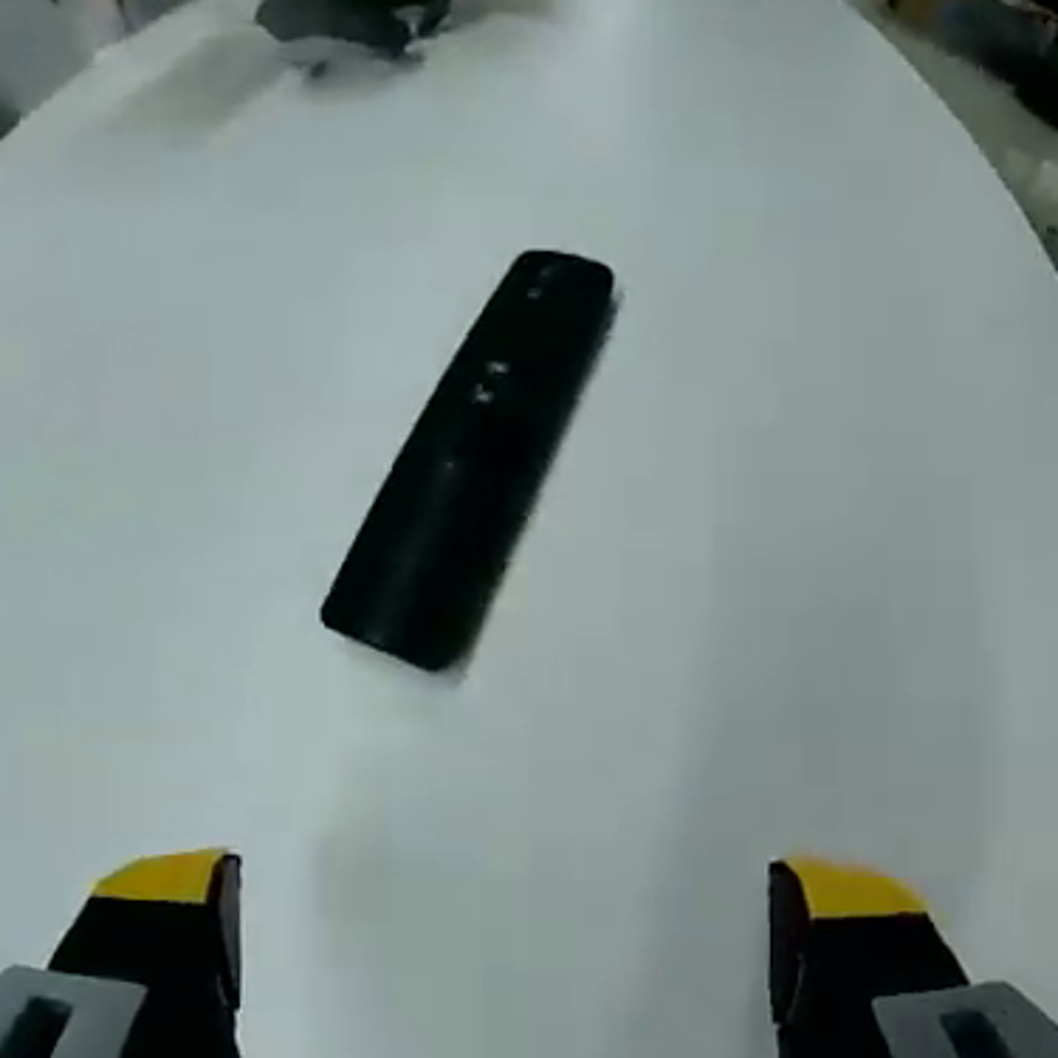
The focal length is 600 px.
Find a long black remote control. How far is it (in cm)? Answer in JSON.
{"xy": [410, 593], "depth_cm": 15.7}
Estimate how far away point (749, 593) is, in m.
0.17
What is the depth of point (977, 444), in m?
0.18
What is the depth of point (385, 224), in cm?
23.1
